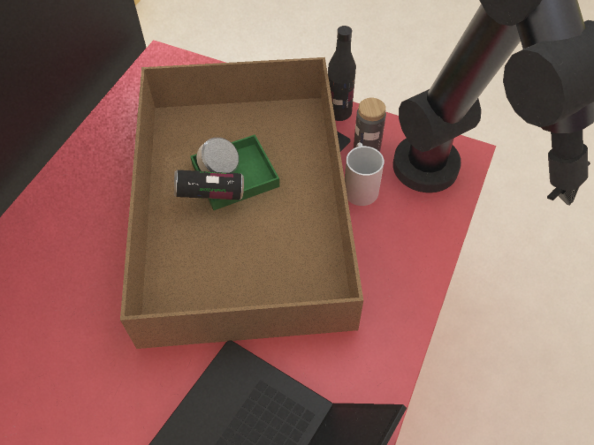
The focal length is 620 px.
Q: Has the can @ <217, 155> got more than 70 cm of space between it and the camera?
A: Yes.
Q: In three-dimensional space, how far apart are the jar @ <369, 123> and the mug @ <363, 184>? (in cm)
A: It comes to 13 cm.
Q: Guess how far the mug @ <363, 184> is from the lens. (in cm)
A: The mug @ <363, 184> sits about 122 cm away.
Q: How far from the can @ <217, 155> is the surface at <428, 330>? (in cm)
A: Looks like 55 cm.
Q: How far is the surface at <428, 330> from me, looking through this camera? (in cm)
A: Maybe 112 cm.
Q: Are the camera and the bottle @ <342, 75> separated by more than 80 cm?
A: Yes.
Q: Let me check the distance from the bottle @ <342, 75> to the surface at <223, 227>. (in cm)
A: The distance is about 41 cm.
